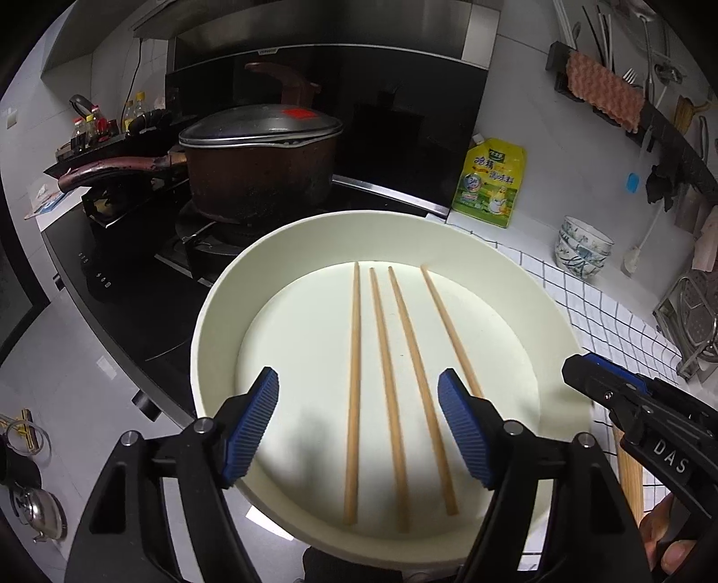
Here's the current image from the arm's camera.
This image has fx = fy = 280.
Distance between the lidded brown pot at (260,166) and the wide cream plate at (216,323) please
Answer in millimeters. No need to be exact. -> 150
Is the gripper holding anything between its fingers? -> No, its blue-padded fingers are open with nothing gripped between them.
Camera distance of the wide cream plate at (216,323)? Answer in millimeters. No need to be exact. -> 160
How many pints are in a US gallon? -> There are 8 pints in a US gallon.
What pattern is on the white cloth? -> It has a grid of thin dark lines.
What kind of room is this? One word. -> Kitchen
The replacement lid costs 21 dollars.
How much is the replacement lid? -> 21 dollars
